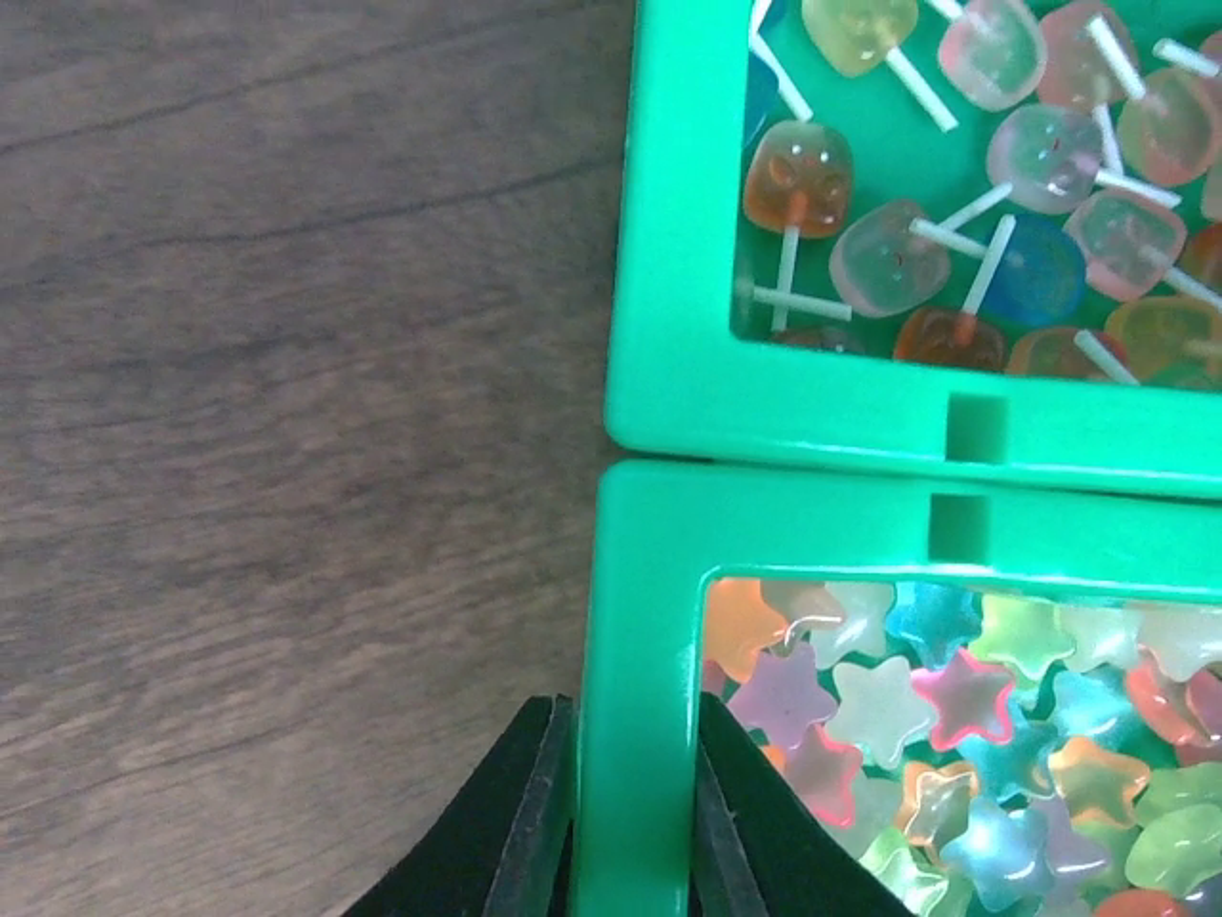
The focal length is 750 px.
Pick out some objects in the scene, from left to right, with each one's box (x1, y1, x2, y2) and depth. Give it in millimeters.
star-shaped bead: [705, 579, 789, 682], 126 mm
star-shaped bead: [727, 642, 836, 749], 130 mm
star-shaped bead: [785, 726, 863, 827], 134 mm
star-shaped bead: [810, 581, 894, 669], 131 mm
star-shaped bead: [827, 655, 938, 770], 135 mm
star-shaped bead: [861, 827, 949, 917], 139 mm
star-shaped bead: [886, 581, 981, 669], 134 mm
star-shaped bead: [895, 760, 980, 862], 137 mm
star-shaped bead: [913, 650, 1014, 751], 137 mm
miniature lollipop: [928, 0, 1046, 111], 153 mm
star-shaped bead: [941, 797, 1054, 911], 140 mm
star-shaped bead: [957, 703, 1060, 802], 139 mm
star-shaped bead: [968, 594, 1075, 680], 138 mm
star-shaped bead: [1048, 736, 1151, 827], 142 mm
star-shaped bead: [1056, 604, 1142, 672], 140 mm
miniature lollipop: [1086, 15, 1222, 185], 156 mm
star-shaped bead: [1125, 804, 1222, 898], 144 mm

